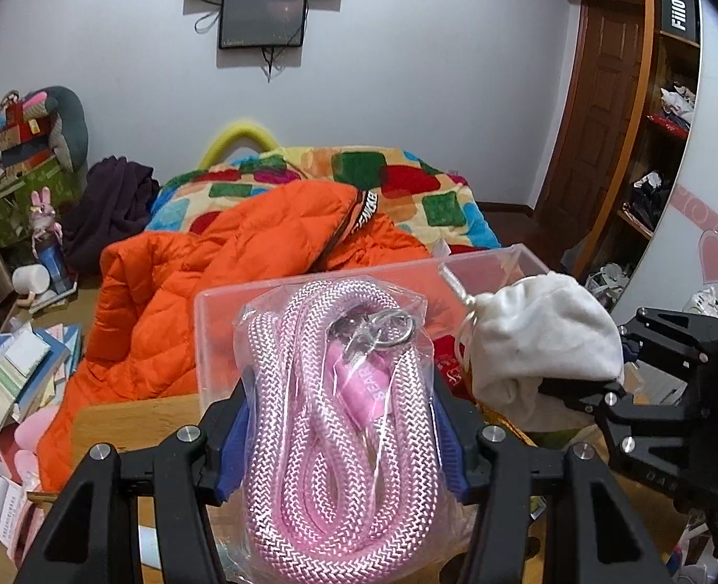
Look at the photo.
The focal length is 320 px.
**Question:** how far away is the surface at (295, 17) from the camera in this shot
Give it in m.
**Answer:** ~1.052 m

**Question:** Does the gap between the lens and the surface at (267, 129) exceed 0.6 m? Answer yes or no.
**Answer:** Yes

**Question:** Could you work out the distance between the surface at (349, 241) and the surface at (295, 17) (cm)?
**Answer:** ~141.6 cm

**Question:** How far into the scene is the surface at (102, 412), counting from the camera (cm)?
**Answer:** ~16.1 cm

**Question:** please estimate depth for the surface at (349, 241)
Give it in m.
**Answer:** ~0.363 m

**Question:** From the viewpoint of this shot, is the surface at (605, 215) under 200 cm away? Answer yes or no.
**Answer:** Yes

